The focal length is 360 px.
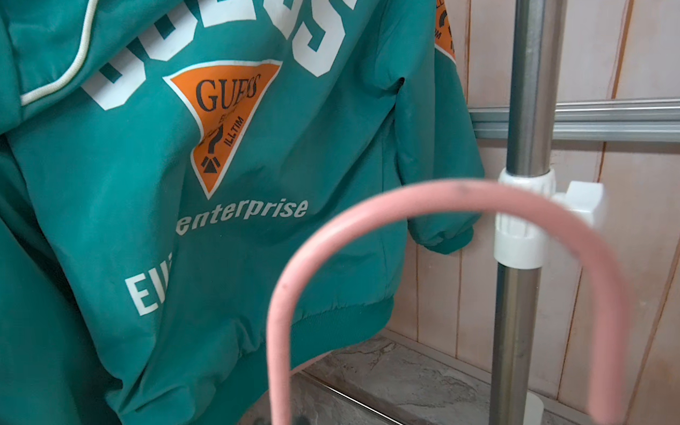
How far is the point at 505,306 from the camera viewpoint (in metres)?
0.245

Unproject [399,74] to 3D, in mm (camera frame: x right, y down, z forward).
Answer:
(44, -104, 310)

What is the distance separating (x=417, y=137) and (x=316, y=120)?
99 mm

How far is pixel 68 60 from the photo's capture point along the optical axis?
18.0cm

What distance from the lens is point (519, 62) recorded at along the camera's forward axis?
0.623ft

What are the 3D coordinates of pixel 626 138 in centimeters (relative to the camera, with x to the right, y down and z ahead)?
(27.0, -6.4, 39.8)

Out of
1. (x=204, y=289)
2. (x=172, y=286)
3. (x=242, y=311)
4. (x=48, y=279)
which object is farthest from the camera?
(x=242, y=311)

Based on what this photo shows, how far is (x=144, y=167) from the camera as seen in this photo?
19.4 cm

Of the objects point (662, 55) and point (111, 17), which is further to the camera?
point (662, 55)

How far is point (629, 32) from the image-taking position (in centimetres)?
39.8

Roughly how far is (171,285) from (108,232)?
0.072 m

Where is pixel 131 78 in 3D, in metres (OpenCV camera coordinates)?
(-0.122, -0.073, 0.198)

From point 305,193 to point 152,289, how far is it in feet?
0.486

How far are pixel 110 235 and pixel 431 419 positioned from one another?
1.638ft

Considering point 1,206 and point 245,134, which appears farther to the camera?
point 245,134

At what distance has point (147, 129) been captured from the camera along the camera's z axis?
7.73 inches

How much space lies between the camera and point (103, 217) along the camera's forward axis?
19.3 centimetres

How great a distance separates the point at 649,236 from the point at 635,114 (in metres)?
0.127

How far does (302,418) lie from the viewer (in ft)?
0.283

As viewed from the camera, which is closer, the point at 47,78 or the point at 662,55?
the point at 47,78

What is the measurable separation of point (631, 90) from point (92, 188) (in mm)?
489

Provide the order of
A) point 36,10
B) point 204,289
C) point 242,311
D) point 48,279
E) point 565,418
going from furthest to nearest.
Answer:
point 565,418, point 242,311, point 204,289, point 48,279, point 36,10

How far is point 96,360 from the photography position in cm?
21.9
